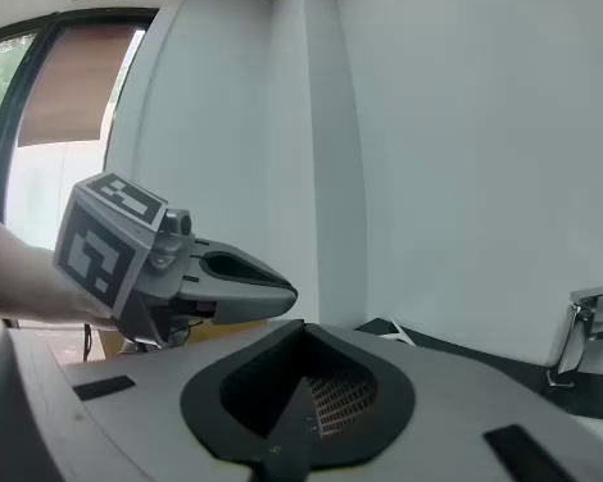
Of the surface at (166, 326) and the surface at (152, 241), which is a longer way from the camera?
the surface at (166, 326)
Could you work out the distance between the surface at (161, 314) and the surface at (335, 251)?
49.0 centimetres
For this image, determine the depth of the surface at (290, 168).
63.8 centimetres
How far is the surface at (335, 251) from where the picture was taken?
57.4 centimetres
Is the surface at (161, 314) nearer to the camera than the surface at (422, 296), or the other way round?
the surface at (161, 314)
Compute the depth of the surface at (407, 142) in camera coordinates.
46.2 centimetres
